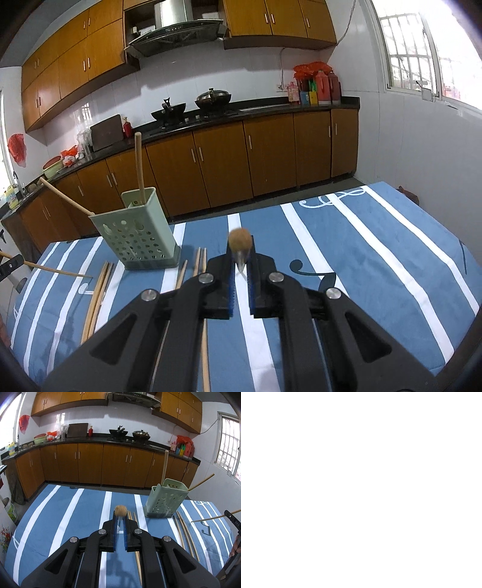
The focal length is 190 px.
Between point (127,155) and the cloth @ (331,200), the more distant from the lens is point (127,155).
From where the picture was taken, point (355,125) is about 1.49m away.
The z-distance from the camera to point (251,80) is 1.67m.
The distance separating the cloth @ (331,200) and point (355,125) is roughly 1.57m.
